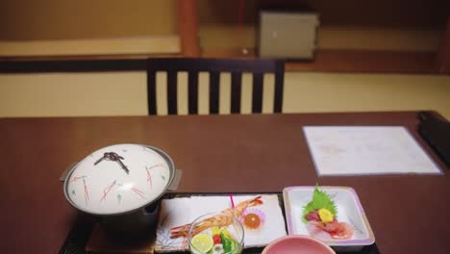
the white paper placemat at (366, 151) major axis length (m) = 0.26
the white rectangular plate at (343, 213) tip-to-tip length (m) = 0.16
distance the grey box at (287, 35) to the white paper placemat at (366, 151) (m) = 1.67
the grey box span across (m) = 0.26
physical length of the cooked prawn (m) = 0.15
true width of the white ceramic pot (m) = 0.16
